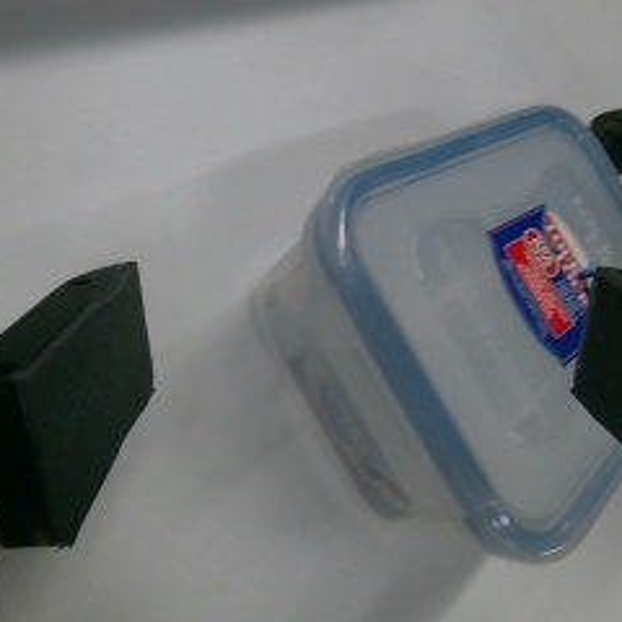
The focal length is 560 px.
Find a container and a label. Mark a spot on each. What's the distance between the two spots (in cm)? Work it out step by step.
Container: pixel (423, 299), depth ≈ 11.7 cm
Label: pixel (542, 257), depth ≈ 14.2 cm
Offset in the image plane ≈ 3.6 cm
Depth offset = 14.2 - 11.7 = 2.5 cm
Distance = sqrt(offset in the image plane^2 + depth offset^2) = sqrt(3.6^2 + 2.5^2) = 4.4 cm
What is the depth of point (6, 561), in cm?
10.7
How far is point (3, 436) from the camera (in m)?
0.068
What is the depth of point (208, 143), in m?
0.164
